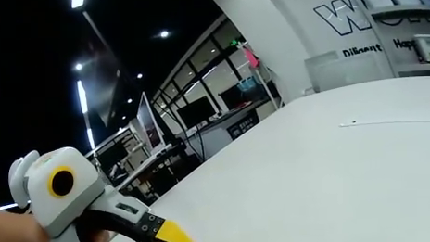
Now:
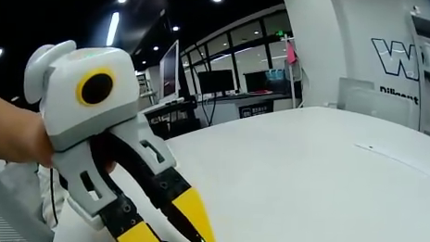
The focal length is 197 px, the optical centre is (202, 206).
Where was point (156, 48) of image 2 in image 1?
[129, 101]
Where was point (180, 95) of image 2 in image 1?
[166, 141]
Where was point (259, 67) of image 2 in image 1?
[229, 82]
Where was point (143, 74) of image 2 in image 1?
[127, 129]
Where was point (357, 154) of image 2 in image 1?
[342, 135]
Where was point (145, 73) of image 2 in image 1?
[129, 127]
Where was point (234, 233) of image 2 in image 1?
out of view
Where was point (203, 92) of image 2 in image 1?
[188, 127]
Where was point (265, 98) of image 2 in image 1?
[247, 111]
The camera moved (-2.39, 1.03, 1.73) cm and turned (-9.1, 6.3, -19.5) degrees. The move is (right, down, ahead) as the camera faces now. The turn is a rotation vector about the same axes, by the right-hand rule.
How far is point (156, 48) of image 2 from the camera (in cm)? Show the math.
Match in image 1: (129, 101)
Lens distortion: too large to triangulate
Depth ≈ 355.2 cm
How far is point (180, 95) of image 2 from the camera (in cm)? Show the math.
Match in image 1: (166, 141)
Lens distortion: too large to triangulate
Depth ≈ 63.9 cm
